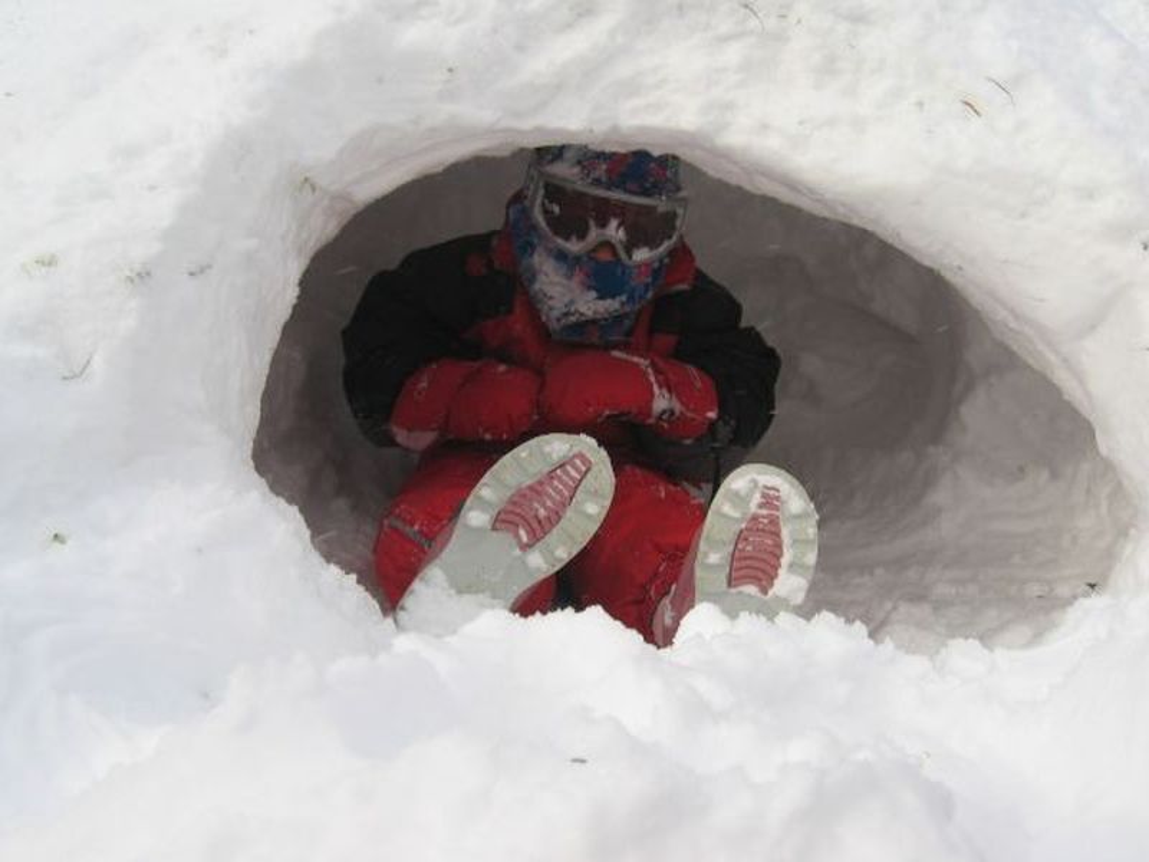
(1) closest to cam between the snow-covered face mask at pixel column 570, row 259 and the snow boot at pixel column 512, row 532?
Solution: The snow boot.
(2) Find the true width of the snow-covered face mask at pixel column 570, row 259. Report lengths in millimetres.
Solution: About 185 mm.
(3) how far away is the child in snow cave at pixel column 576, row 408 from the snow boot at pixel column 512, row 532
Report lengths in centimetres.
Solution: About 30.7 cm.
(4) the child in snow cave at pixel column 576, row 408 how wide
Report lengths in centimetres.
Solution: About 47.4 cm.
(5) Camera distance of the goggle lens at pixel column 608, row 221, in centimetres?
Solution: About 188.4 cm.
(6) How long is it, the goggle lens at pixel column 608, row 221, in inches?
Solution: About 6.3 in.
